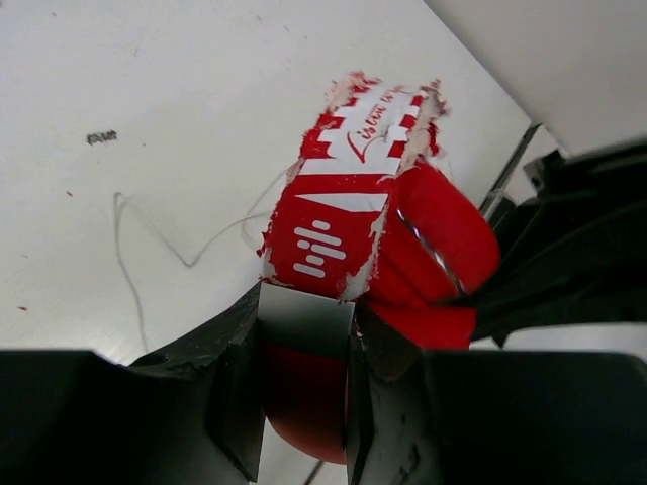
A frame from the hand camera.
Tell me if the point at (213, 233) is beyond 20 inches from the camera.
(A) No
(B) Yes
A
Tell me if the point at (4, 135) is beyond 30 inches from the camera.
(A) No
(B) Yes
A
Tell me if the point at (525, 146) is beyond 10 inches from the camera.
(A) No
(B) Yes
B
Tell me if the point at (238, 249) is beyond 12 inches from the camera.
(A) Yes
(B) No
A
